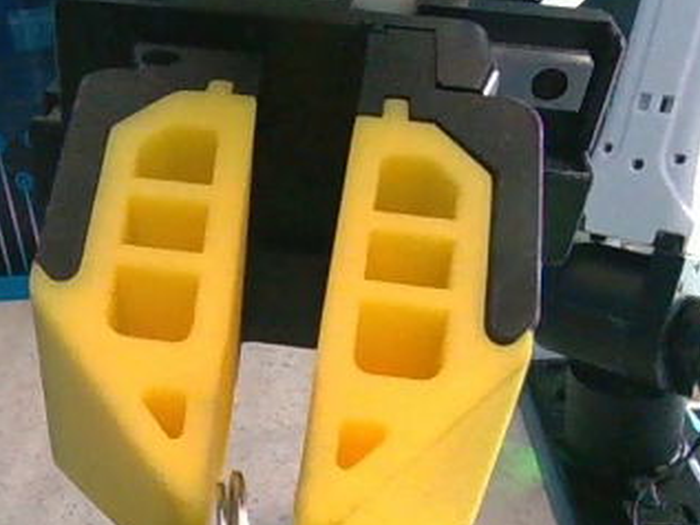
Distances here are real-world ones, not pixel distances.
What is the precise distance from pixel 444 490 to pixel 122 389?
40mm

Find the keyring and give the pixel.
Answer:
(232, 517)

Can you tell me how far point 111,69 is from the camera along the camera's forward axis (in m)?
0.127

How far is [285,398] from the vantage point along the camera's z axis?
59.8 centimetres

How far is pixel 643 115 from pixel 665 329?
0.102 meters

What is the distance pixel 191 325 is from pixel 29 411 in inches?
21.22

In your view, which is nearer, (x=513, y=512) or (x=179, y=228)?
(x=179, y=228)

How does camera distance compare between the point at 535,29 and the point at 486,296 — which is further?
the point at 535,29

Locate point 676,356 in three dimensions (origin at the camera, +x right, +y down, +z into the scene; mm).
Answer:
(156, 46, 440)

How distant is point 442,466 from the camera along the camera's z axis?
10.2 cm

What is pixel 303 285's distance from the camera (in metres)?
0.163

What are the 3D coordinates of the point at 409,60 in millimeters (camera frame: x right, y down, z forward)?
(8, -30, 132)

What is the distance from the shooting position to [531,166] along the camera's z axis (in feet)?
0.402

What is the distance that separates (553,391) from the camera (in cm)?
58.0

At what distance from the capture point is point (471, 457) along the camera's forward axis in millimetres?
105

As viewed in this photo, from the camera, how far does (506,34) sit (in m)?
0.152

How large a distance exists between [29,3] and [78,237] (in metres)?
0.675

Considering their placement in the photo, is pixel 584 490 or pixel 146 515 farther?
pixel 584 490
